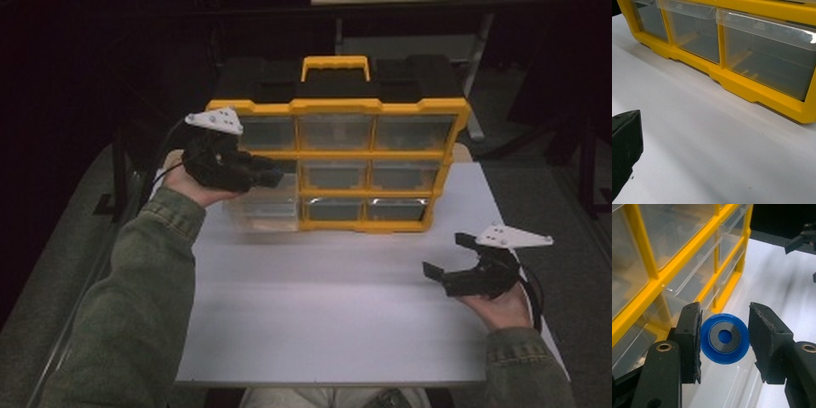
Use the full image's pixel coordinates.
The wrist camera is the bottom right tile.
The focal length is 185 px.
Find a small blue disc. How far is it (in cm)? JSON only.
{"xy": [731, 353], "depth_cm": 8.5}
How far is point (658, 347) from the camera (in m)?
0.07
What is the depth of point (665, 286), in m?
0.17
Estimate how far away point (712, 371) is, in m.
0.33
